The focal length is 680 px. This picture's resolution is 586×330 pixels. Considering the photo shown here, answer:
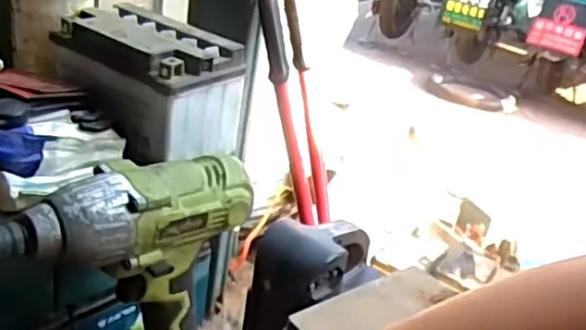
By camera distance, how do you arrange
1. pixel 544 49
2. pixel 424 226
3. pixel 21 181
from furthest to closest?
pixel 544 49 > pixel 424 226 > pixel 21 181

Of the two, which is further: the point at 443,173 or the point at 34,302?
the point at 443,173

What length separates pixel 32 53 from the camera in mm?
577

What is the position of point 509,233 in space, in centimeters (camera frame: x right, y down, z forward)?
(44.7, 14.1, 145.2)

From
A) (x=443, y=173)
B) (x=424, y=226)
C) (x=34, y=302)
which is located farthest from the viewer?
(x=443, y=173)

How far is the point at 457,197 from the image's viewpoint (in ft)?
5.189

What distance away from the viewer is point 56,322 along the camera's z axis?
0.517 metres

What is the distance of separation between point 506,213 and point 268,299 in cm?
95.9

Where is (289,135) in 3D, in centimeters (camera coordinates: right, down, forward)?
(-0.5, -4.0, 92.5)

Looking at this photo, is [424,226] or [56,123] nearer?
[56,123]

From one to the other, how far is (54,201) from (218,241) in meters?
0.681

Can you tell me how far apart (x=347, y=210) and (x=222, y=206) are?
725 millimetres

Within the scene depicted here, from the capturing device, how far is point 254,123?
1.360 meters

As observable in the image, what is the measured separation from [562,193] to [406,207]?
0.643 metres

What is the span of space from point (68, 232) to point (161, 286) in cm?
10.4

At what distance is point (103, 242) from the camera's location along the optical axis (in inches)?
15.79

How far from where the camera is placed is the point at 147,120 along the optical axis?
509 mm

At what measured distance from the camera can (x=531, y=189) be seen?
1.774 meters

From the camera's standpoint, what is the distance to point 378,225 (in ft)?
3.756

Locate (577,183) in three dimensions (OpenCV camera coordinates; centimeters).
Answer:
(77.6, 4.9, 192.6)

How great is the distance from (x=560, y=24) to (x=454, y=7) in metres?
0.405

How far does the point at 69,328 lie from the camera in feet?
1.788
